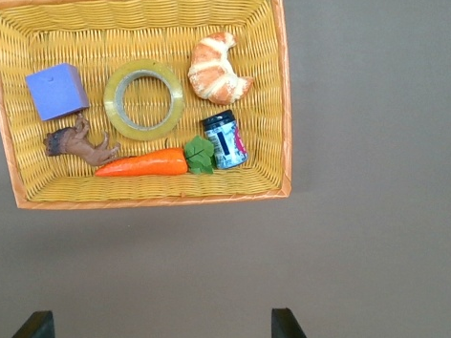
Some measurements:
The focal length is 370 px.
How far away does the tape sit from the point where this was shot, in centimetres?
51.7
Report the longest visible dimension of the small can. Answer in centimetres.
7.5
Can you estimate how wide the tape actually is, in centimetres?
11.3
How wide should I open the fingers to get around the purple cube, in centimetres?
6.6
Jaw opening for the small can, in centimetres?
3.9
